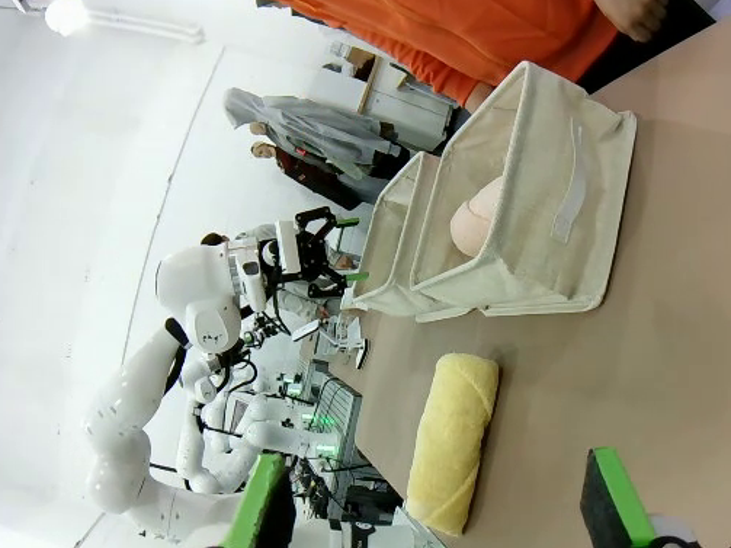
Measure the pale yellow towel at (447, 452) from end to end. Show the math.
Physical size ≈ 21.1 cm
Endpoints: (430, 526), (471, 355)
Apparent size = √((471 − 430)² + (526 − 355)²) = 176 px
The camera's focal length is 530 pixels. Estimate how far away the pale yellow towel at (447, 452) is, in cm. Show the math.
Depth = focal length × physical size / apparent size = 530 × 21.1 / 176 = 63.5 cm
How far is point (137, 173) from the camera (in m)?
4.204
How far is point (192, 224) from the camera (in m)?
4.402
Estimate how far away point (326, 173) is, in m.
4.501
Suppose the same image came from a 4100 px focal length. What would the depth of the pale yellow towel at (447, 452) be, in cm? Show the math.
Depth = focal length × physical size / apparent size = 4100 × 21.1 / 176 = 491.5 cm
